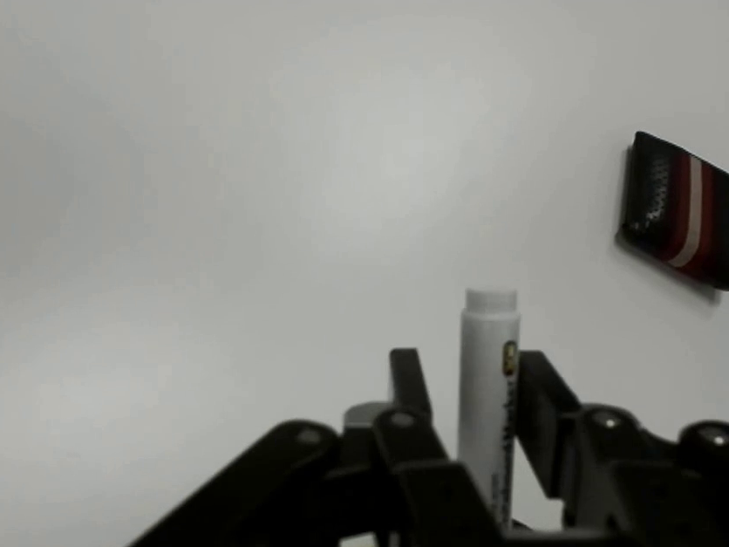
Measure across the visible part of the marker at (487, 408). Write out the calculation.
Physical size ≈ 1.5 cm
Opposite edges: (458, 408), (515, 409)
Size in pixels = √((515 − 458)² + (409 − 408)²) = 57 px
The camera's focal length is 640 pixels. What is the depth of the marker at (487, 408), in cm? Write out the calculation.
Depth = focal length × physical size / size in pixels = 640 × 1.5 / 57 = 16.8 cm
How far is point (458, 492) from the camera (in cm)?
9.7
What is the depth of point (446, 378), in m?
0.34
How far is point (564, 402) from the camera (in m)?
0.14
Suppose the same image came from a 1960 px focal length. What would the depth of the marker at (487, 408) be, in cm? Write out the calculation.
Depth = focal length × physical size / size in pixels = 1960 × 1.5 / 57 = 51.6 cm
